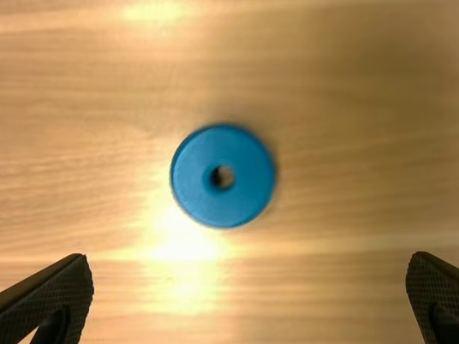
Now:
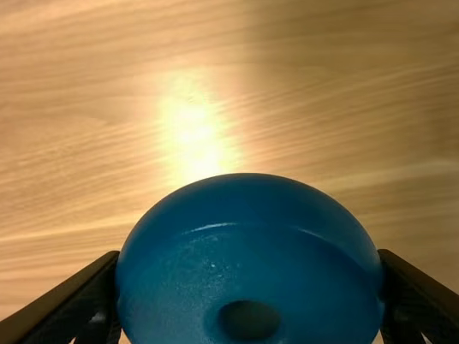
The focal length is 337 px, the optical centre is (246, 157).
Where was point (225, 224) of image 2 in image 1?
moved
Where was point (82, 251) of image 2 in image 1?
hidden
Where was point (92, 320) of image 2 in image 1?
on the gripper
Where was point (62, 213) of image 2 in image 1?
[66, 235]
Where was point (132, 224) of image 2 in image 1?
[145, 261]
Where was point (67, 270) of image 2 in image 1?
hidden
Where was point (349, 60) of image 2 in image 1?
[418, 106]
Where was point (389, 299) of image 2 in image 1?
on the gripper
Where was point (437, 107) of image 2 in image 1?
out of view
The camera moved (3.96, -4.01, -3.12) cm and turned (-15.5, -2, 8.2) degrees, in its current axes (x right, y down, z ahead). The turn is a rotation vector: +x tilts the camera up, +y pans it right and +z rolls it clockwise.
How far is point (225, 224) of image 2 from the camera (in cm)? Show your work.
Match in image 1: it moved, so can't triangulate
Depth ≈ 6.8 cm
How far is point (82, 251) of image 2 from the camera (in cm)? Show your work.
Match in image 1: hidden, so can't triangulate
Depth ≈ 29.2 cm
